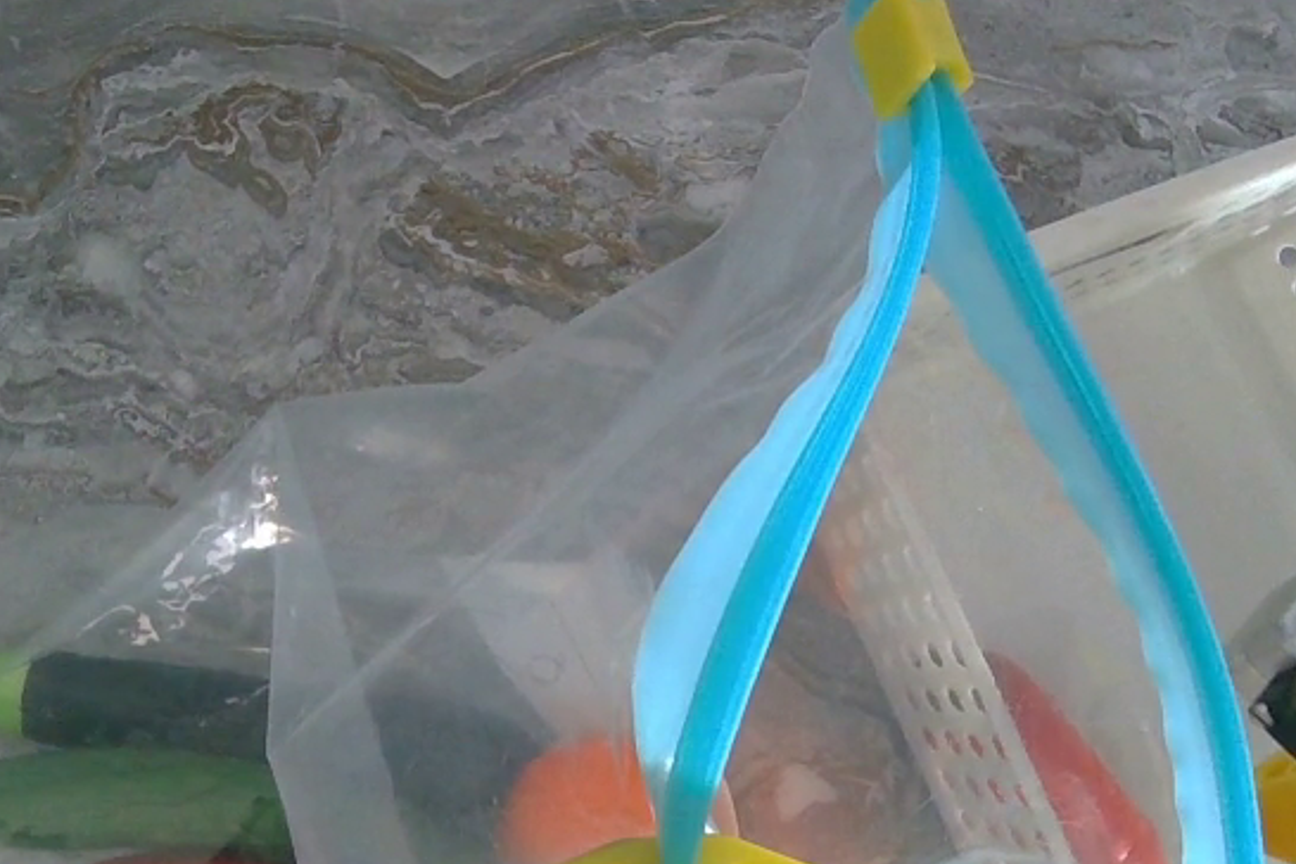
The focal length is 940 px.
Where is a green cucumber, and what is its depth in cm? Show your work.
Location: (112, 801)
Opposite edges: (127, 848), (132, 749)
Apparent size = √((132 − 127)² + (848 − 749)²) = 99 px
Physical size ≈ 2.7 cm
Depth = focal length × physical size ÷ apparent size = 940 × 2.7 ÷ 99 = 25.6 cm
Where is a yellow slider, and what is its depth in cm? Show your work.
Location: (910, 39)
Opposite edges: (860, 62), (952, 28)
Apparent size = √((952 − 860)² + (62 − 28)²) = 98 px
Physical size ≈ 1.1 cm
Depth = focal length × physical size ÷ apparent size = 940 × 1.1 ÷ 98 = 10.6 cm
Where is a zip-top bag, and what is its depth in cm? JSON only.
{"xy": [456, 558], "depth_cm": 30.8}
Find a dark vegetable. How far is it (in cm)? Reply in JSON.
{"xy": [160, 703], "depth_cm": 27.3}
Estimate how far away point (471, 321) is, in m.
0.32
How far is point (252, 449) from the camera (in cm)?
30.1
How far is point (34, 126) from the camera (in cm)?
30.4
